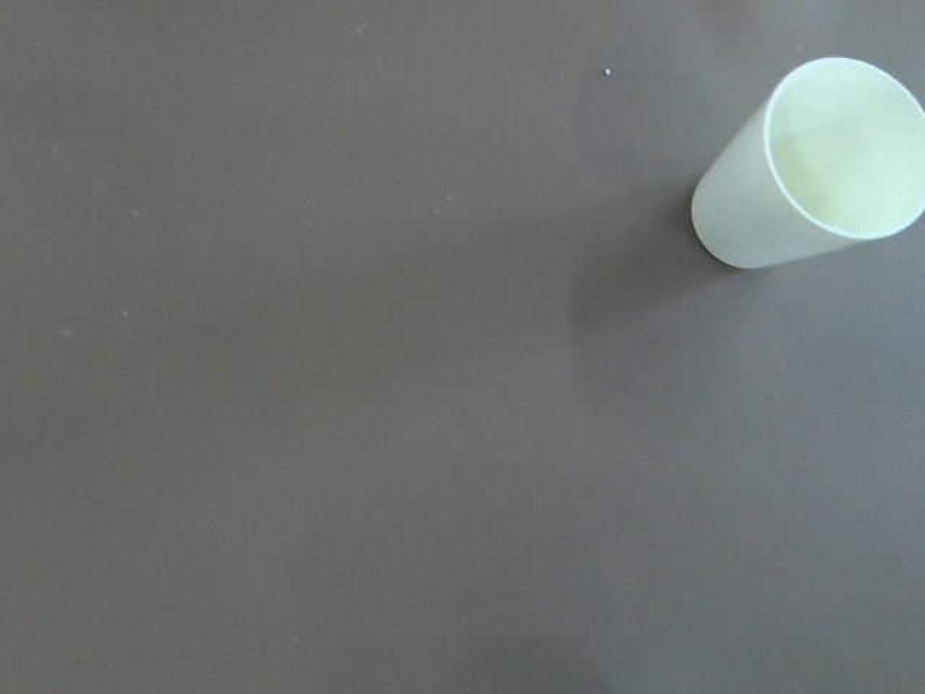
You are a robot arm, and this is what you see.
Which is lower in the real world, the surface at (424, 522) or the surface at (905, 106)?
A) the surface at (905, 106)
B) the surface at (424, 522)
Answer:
B
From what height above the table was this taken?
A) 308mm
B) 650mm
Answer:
A
